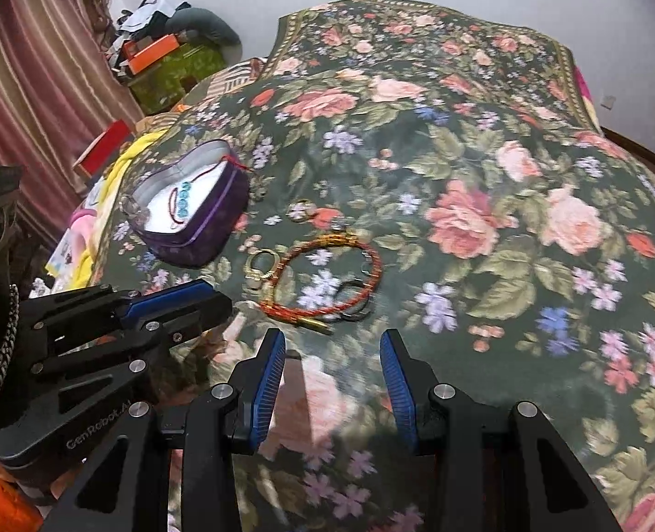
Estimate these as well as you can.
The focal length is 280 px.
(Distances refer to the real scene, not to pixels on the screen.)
Checking: how far is point (128,219) from point (208,345)? Approximately 11.9 cm.
How far from the camera would you say point (534,171) is? The depth is 15.2 cm.
What's the z-distance of point (488,105) from the camera? Roughly 18.4 cm.
How far away does point (305,116) sit from the point where this was shot? I'd say 21.3 cm.
Range to point (142,115)? Maybe 132.5 cm.
Find the depth of point (128,219). 17.5 cm.
What's the distance from my viewpoint to point (208,345)? The camera is 14.7 cm from point (208,345).
Work out how far point (488,105) is from point (305,116). ~15.6 cm
